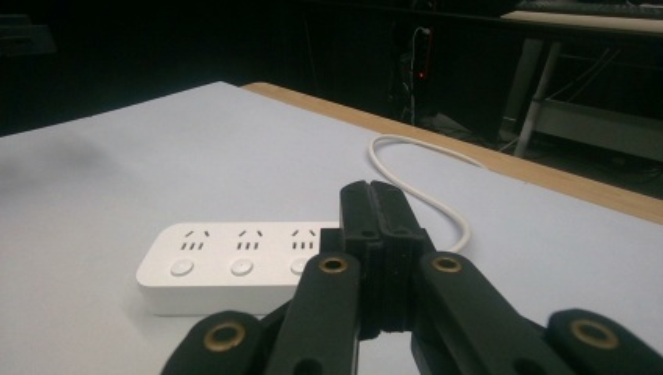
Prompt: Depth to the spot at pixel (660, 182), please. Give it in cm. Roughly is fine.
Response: 163

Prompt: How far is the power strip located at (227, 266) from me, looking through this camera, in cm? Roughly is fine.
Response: 24

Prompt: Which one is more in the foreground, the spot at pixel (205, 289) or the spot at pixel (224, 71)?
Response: spot at pixel (205, 289)

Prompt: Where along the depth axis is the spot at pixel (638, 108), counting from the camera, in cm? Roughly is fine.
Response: 158

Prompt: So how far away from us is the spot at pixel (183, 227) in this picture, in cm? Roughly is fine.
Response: 28

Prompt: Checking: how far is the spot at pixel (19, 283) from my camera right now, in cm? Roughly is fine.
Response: 26

